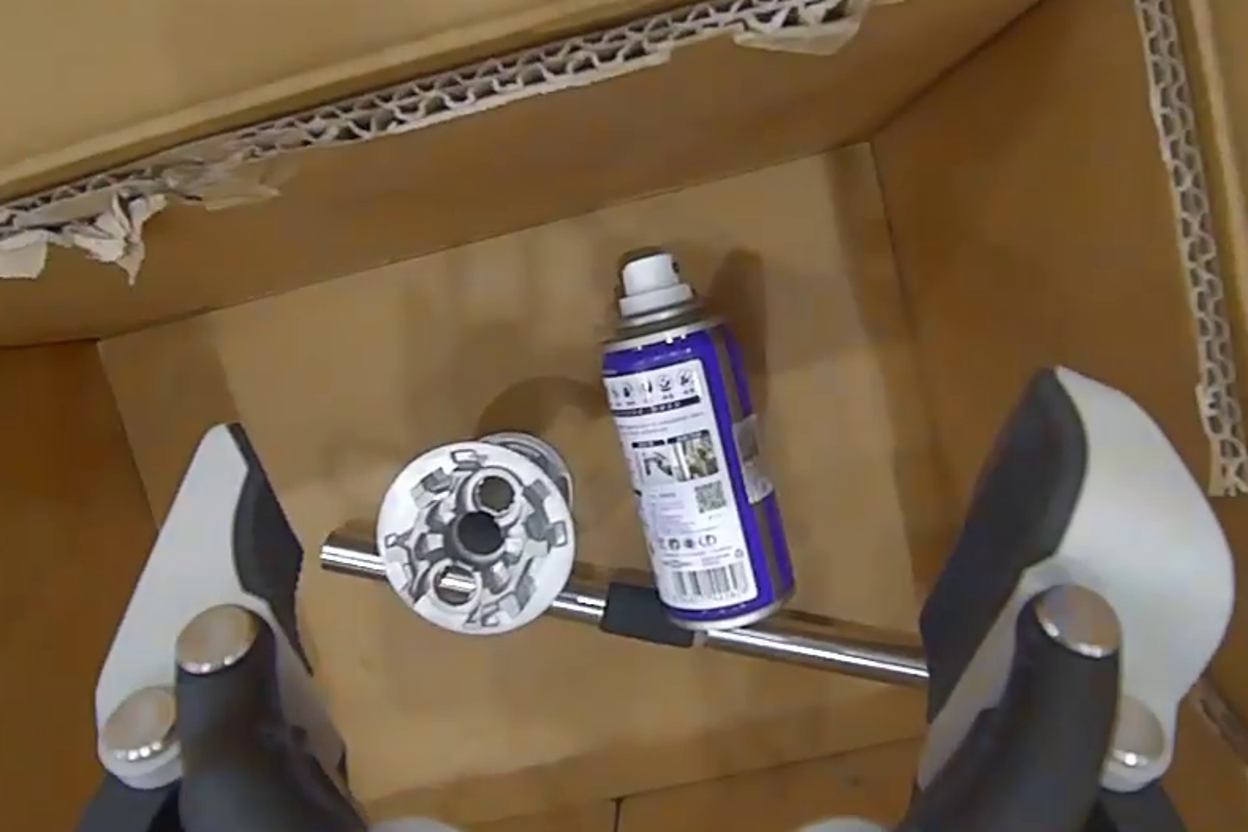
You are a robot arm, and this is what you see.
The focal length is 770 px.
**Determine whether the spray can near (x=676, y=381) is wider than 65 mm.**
No

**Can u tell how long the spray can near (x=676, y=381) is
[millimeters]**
114 mm

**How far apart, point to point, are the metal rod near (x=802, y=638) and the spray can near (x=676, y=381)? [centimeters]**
11.1 cm

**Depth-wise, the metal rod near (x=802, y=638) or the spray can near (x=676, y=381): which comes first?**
The spray can

